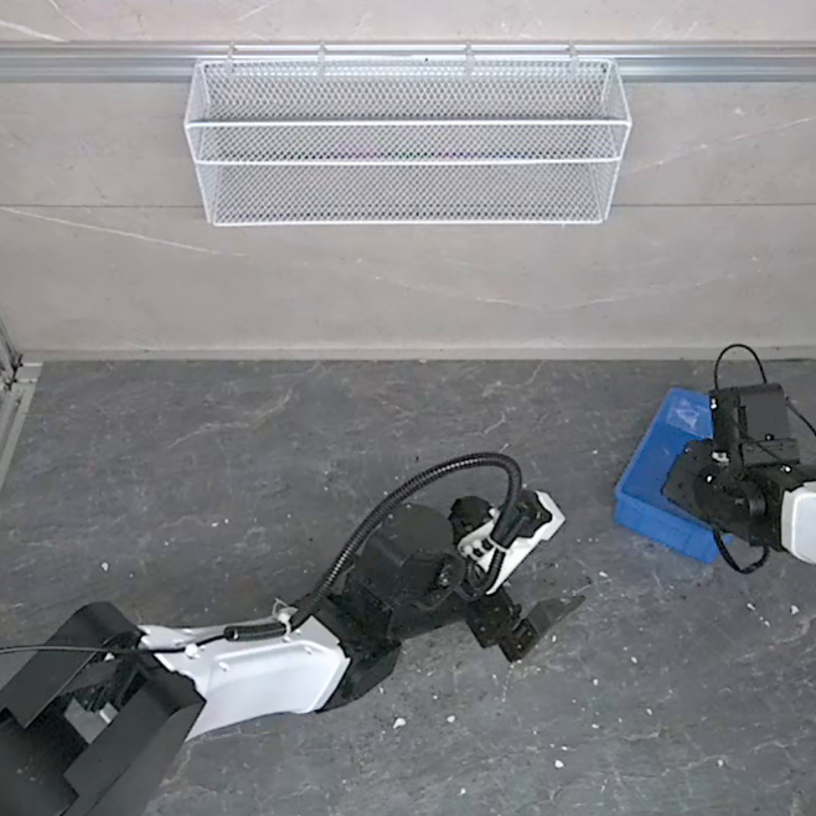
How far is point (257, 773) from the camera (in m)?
0.879
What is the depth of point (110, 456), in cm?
112.7
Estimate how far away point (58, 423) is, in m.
1.165
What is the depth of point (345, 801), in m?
0.859
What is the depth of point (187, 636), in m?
0.554
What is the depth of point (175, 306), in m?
1.215
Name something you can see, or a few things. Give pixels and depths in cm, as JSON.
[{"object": "white wire mesh basket", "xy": [527, 155], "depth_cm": 90.0}]
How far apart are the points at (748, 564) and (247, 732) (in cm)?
50.5
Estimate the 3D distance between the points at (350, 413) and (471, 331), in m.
0.210
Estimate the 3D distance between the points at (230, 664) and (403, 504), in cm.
21.5
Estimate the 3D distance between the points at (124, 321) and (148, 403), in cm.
12.8
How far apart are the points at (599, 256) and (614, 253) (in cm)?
1.9
